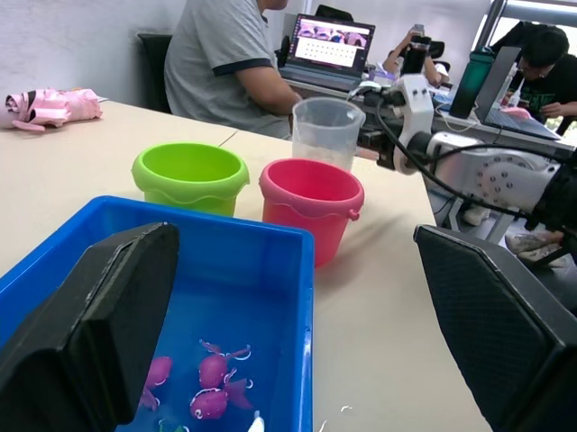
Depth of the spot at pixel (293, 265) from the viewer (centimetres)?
30.5cm

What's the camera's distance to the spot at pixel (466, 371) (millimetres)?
75mm

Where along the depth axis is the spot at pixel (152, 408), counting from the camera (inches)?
8.5in

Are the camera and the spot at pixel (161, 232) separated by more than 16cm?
no

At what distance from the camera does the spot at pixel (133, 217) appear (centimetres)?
30.9cm

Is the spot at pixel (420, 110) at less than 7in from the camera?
no

